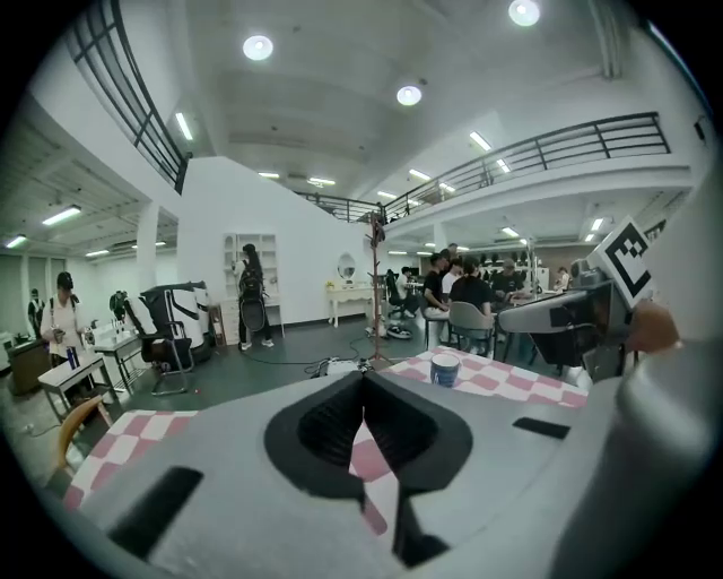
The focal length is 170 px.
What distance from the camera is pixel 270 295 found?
279.8 cm

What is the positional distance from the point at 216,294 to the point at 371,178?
286.02 inches

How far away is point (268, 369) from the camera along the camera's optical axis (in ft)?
5.821

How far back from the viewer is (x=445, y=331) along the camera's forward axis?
2.555 metres

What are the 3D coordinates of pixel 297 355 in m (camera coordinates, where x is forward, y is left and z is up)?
(2.153, 0.870, -0.917)

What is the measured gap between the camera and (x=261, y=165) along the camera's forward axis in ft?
18.772

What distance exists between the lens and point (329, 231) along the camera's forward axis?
12.178ft

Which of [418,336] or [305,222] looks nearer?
[418,336]

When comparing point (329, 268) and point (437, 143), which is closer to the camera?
point (329, 268)

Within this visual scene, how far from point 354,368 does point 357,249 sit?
312.4 centimetres

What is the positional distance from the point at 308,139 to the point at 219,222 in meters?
4.694

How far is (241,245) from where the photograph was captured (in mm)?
2712

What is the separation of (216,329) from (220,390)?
1.397 meters

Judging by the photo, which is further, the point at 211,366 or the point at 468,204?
the point at 468,204

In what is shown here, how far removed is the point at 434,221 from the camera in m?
4.247

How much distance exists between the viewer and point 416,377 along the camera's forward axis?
49.6 cm

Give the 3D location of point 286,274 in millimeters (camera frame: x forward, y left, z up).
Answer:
(3240, 1505, 280)

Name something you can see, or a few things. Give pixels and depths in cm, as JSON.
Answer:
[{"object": "mug", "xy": [446, 369], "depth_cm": 38.6}]
